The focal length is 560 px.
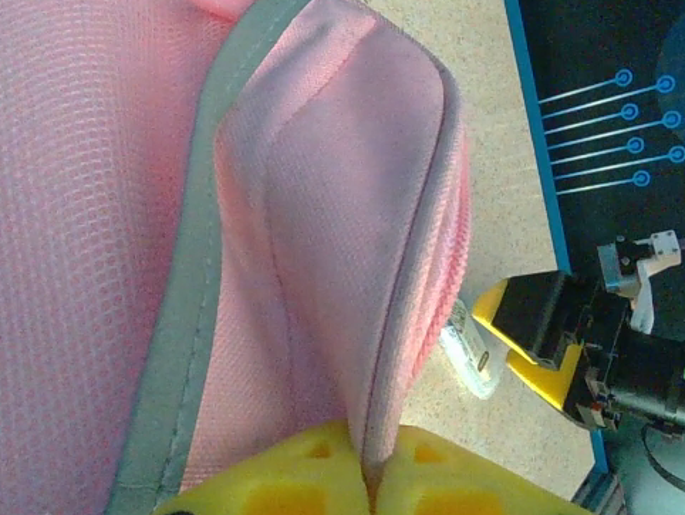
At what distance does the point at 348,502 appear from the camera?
2.61 inches

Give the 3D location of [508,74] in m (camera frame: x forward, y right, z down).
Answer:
(0.582, 0.177, -0.195)

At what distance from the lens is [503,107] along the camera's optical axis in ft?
1.86

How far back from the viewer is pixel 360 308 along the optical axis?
9.3cm

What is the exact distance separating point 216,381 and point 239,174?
0.05m

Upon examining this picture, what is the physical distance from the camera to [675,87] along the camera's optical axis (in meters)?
0.55

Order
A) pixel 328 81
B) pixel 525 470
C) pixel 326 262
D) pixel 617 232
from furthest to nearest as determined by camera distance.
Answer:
pixel 617 232 > pixel 525 470 > pixel 328 81 > pixel 326 262

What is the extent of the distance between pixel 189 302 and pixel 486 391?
41.0 cm

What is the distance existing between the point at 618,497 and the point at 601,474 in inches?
1.44

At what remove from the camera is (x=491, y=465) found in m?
0.07

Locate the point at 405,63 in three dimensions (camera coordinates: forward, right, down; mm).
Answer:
(124, 14, -44)

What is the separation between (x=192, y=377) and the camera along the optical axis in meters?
0.12

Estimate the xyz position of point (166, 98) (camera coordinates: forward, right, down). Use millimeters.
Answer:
(158, -50, -45)

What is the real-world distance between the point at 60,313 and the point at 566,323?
0.30 metres

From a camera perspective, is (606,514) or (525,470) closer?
(525,470)

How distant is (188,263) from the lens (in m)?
0.13

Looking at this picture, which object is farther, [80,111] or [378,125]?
[80,111]

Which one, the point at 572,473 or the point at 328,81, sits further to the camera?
the point at 572,473

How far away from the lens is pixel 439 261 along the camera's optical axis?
0.09 metres

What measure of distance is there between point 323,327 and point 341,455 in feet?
0.10

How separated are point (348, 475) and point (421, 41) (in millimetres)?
457

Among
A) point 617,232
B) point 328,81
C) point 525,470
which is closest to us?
point 328,81

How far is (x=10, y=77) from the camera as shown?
0.454 feet
